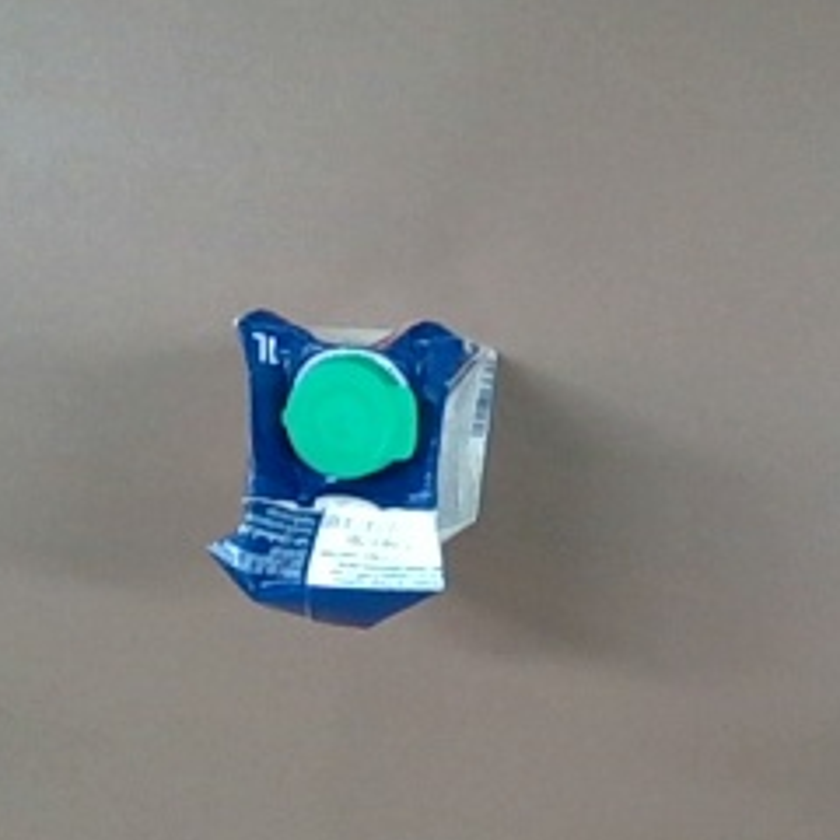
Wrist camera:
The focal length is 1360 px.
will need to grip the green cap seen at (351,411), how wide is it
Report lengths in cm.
About 3.4 cm, judging by the image.
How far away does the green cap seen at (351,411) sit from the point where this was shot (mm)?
Approximately 343 mm.
